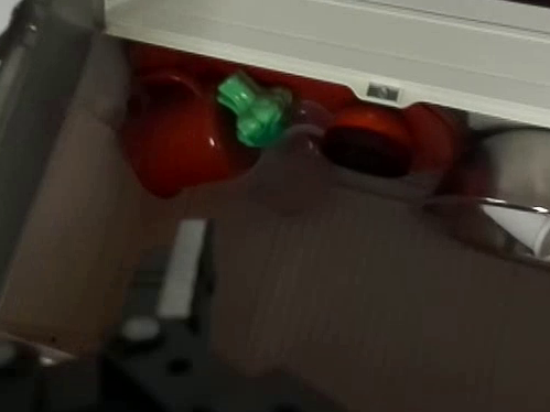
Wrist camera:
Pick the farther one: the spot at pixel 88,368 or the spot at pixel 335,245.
spot at pixel 335,245
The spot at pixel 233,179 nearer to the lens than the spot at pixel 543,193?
No.
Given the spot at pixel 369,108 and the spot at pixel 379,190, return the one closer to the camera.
spot at pixel 369,108
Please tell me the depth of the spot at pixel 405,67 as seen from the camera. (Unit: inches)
18.0
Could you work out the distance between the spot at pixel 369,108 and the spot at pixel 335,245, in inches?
6.8
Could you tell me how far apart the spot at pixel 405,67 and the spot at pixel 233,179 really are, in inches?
8.7
